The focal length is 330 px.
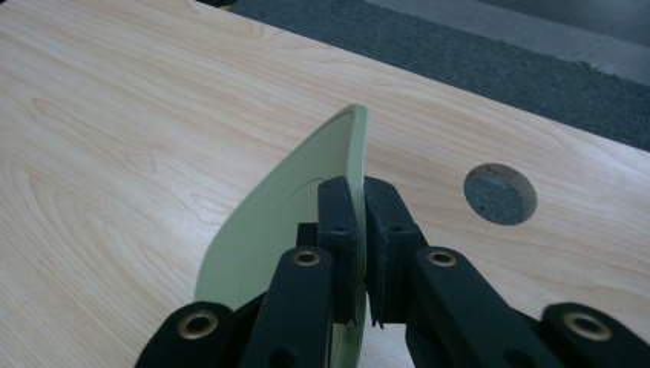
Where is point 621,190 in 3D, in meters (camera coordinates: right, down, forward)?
(0.209, 0.005, 0.232)

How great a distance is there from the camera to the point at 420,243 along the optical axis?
0.078 metres

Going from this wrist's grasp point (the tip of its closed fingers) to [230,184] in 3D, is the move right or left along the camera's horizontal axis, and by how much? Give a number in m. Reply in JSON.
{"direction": "left", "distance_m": 0.078}

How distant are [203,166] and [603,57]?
4.678 ft

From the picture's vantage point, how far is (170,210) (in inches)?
9.35

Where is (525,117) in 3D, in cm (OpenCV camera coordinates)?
(16.2, -5.4, 26.8)

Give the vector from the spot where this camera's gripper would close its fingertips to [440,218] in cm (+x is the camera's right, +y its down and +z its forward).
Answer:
(7.1, 1.7, 11.5)

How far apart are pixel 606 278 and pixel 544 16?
1413 millimetres

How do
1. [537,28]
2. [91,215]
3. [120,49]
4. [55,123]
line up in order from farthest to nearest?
[537,28], [120,49], [55,123], [91,215]

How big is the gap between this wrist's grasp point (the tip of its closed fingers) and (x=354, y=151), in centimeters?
2.5

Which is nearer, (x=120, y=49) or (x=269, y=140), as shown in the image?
(x=269, y=140)

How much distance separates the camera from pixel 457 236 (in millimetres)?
220

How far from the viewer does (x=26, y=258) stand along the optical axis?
22.4cm

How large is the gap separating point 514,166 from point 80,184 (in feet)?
1.068

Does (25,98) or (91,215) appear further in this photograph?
(25,98)

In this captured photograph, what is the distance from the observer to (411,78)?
293 mm

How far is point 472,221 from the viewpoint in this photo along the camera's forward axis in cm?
22.5

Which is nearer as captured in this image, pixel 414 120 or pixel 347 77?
pixel 414 120

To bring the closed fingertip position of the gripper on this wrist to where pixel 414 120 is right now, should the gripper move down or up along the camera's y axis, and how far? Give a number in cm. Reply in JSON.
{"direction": "up", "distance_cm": 5.8}

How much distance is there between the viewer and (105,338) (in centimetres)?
19.8

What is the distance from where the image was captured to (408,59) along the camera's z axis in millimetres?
1159

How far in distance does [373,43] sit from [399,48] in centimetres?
9.5

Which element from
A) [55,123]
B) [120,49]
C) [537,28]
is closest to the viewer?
[55,123]

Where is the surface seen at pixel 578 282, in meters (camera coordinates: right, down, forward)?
(0.156, 0.061, 0.203)

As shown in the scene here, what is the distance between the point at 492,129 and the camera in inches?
10.35

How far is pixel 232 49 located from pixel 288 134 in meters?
0.121

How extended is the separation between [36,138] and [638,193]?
1.520 feet
